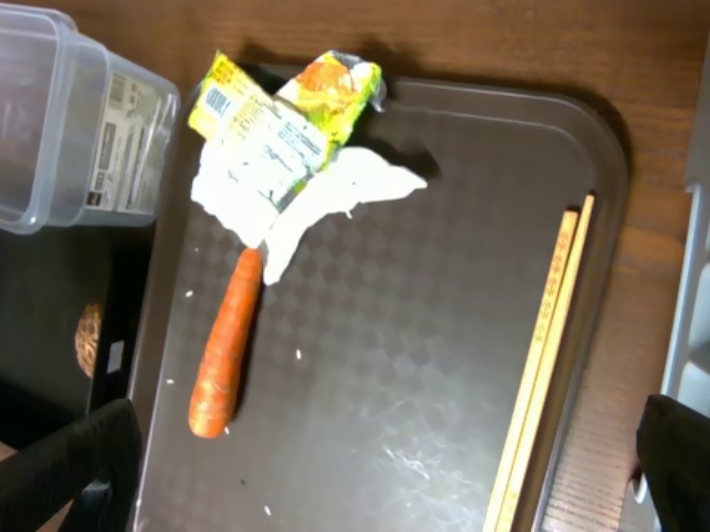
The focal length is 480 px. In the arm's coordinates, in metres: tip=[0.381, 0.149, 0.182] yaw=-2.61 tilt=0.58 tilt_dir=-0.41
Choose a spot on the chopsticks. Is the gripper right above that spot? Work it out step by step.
Chopsticks: pixel (540, 362)
Spot straight below the gripper: (516, 337)
Gap right in the image ~ 0.013 m
Gap up in the image ~ -0.013 m
Image right, in the arm's axes = (cos(yaw), sin(yaw)) = (cos(-2.61), sin(-2.61)) = (-0.862, -0.507)
Image up, in the arm's axes = (-sin(yaw), cos(yaw)) = (0.507, -0.862)
Move = gap right * image right + gap up * image up = 0.013 * (-0.862, -0.507) + (-0.013) * (0.507, -0.862) = (-0.018, 0.005) m
New position = tip + move = (0.381, 0.149) + (-0.018, 0.005) = (0.363, 0.154) m
Distance to move = sqrt((-0.018)**2 + 0.005**2) = 0.019 m
Lined up (within 0.02 m)? 0.019 < 0.02, so yes
